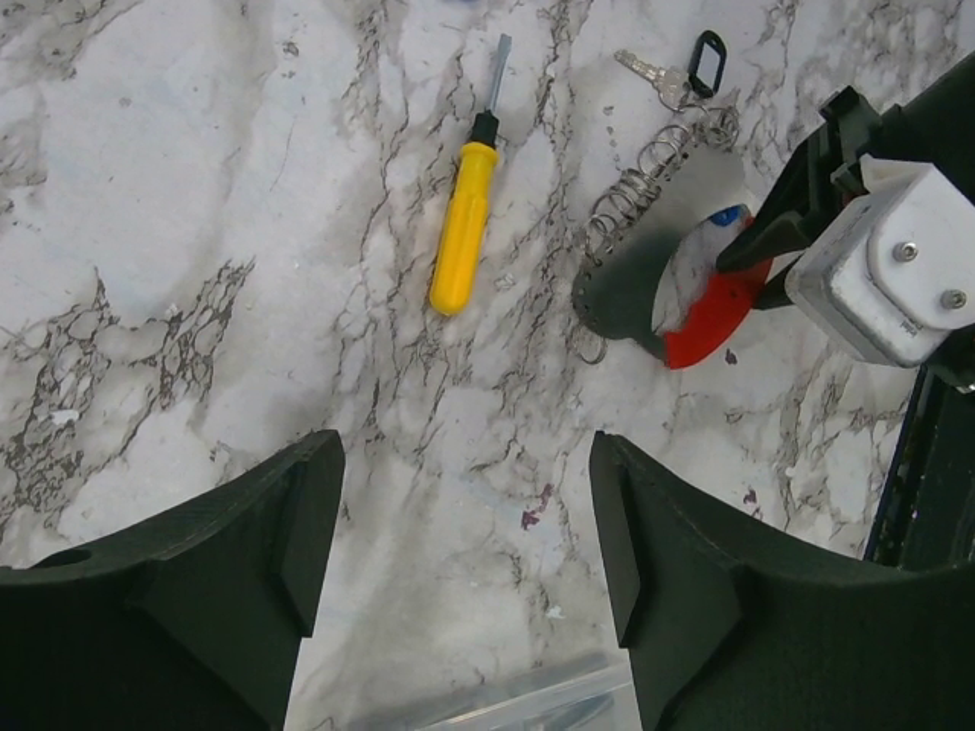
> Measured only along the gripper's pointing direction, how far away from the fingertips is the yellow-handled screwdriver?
around 154 millimeters
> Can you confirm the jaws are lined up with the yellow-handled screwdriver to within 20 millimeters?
nope
